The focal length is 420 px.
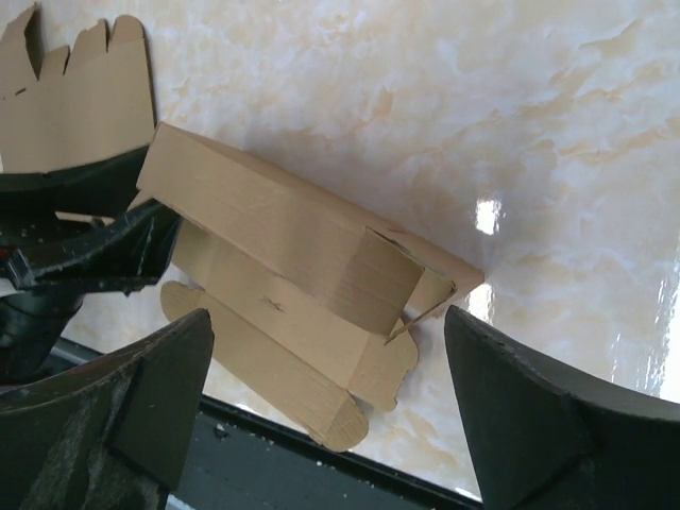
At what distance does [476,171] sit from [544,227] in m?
0.055

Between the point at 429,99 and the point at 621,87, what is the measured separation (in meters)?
0.109

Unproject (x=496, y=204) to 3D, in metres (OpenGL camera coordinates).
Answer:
(0.101, 0.035, -0.266)

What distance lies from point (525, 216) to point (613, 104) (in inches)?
2.99

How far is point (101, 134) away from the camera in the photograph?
45.4cm

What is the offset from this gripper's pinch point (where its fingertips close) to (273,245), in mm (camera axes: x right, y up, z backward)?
(-34, 27, -89)

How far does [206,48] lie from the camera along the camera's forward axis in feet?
1.233

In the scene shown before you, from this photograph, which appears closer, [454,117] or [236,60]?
[454,117]

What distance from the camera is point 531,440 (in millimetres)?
85

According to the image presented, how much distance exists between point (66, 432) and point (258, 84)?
33.5 cm

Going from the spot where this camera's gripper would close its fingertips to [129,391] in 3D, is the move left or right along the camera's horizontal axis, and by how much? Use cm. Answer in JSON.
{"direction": "left", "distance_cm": 4.0}

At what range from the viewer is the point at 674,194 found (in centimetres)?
22.1

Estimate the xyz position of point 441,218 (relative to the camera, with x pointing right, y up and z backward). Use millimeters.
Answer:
(70, 28, -286)

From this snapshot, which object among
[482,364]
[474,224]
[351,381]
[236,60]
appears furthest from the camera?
[236,60]

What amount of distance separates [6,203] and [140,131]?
176mm

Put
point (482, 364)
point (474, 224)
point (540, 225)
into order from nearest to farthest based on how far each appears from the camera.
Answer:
1. point (482, 364)
2. point (540, 225)
3. point (474, 224)

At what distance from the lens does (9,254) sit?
0.251m

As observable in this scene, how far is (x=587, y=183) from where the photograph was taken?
240mm

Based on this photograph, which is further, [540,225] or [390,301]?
[540,225]

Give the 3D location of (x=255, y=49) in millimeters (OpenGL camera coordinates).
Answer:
(-71, 176, -349)

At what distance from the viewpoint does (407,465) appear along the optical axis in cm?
32.0

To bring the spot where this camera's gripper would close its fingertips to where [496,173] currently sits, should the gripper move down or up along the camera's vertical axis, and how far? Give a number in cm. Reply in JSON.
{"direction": "up", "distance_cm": 7.4}

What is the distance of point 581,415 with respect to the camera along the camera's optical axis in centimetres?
6.8

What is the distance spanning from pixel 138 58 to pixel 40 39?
204mm

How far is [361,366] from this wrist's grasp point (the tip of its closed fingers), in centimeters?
19.4

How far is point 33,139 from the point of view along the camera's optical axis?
52.4 centimetres
